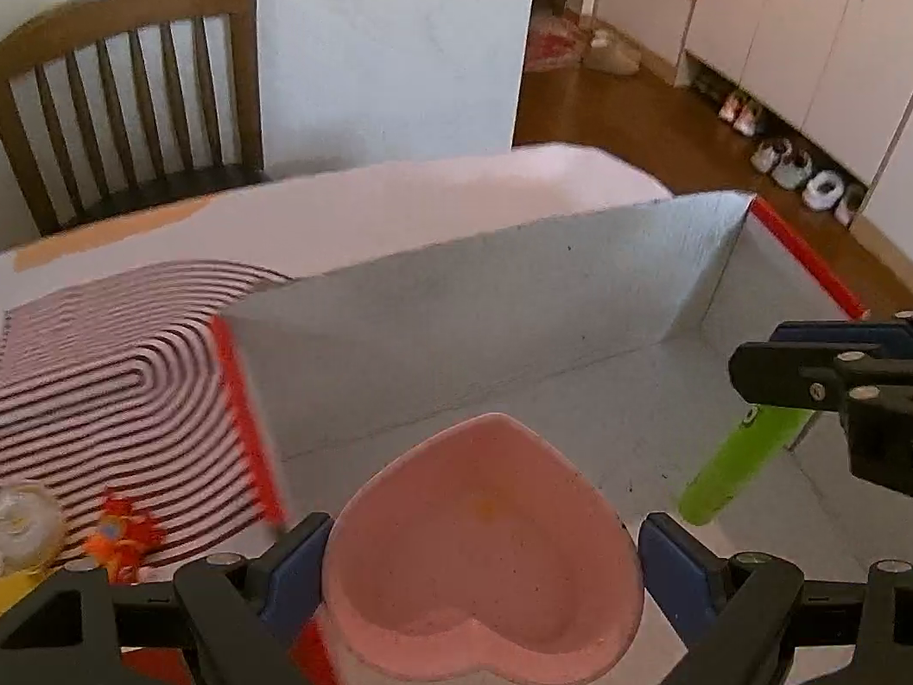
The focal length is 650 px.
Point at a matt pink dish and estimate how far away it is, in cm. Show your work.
Pixel: (487, 555)
Edges: (329, 539), (637, 559)
Size in pixels = √((637 − 329)² + (559 − 539)²) = 309 px
Physical size ≈ 6.2 cm
Distance from the camera = focal length × physical size / size in pixels = 650 × 6.2 / 309 = 13.0 cm
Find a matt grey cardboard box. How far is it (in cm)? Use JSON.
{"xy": [496, 305], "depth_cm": 30.2}
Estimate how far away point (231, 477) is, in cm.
29.7
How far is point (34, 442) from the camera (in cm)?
28.8
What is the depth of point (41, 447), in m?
0.287
